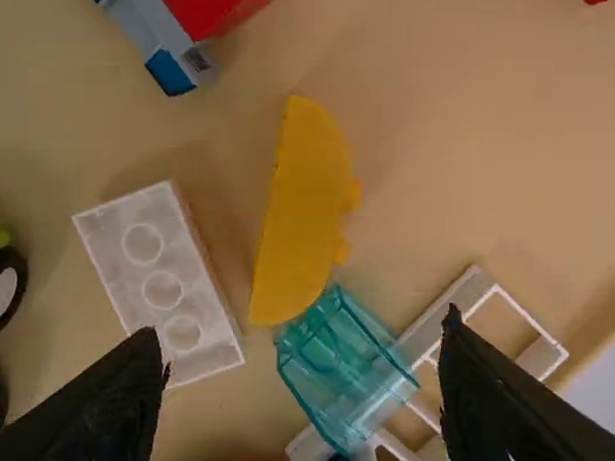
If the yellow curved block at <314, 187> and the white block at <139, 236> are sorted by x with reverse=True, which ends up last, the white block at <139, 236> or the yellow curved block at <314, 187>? The white block.
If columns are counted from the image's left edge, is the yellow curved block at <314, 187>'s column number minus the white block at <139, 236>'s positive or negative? Positive.
